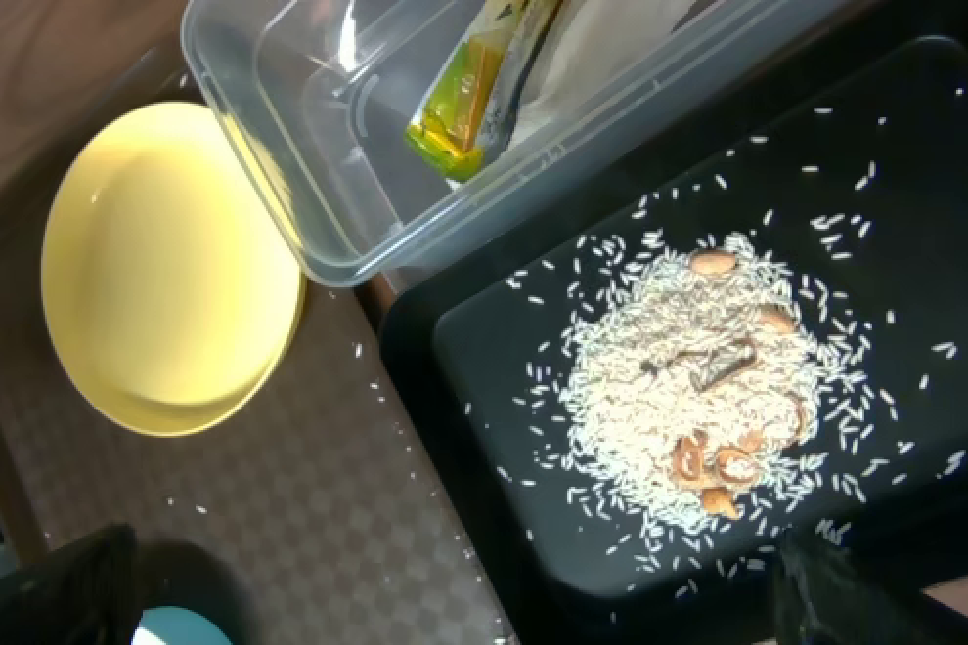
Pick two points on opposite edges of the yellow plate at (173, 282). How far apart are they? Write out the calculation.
Actual size ≈ 18.2 cm
Edges: (85, 148), (234, 410)
Size in the image = √((234 − 85)² + (410 − 148)²) = 301 px
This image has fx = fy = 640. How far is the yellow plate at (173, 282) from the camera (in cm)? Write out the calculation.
Distance from the camera = focal length × actual size / size in the image = 640 × 18.2 / 301 = 38.7 cm
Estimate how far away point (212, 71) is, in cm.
23.8
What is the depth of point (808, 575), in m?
0.09
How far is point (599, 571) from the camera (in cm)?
29.1
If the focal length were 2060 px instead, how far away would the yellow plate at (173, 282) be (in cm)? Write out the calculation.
Distance from the camera = focal length × actual size / size in the image = 2060 × 18.2 / 301 = 124.6 cm
